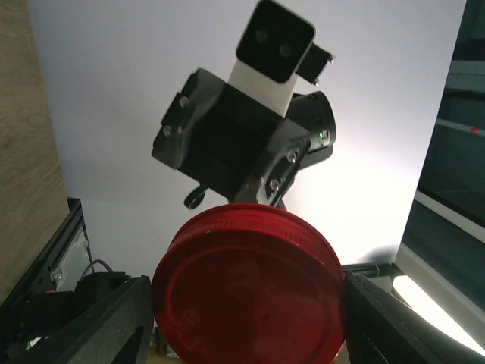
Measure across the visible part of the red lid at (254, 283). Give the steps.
True span ~ 5.6 cm
Edges: (152, 283), (342, 283)
Span in the image = 342 - 152 = 190 px
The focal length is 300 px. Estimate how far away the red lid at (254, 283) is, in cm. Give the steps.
Distance from the camera = focal length * true span / span in the image = 300 * 5.6 / 190 = 8.8 cm
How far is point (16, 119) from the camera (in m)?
0.456
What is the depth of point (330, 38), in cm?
66.9
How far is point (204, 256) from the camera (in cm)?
8.4
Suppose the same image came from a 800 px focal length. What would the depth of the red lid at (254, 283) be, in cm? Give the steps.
Distance from the camera = focal length * true span / span in the image = 800 * 5.6 / 190 = 23.6 cm
